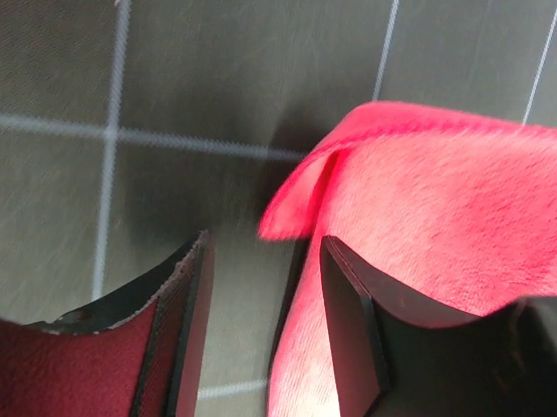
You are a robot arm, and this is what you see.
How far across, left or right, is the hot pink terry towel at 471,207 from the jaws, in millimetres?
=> 89 millimetres right
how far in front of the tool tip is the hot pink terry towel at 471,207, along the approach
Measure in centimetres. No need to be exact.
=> 2 centimetres
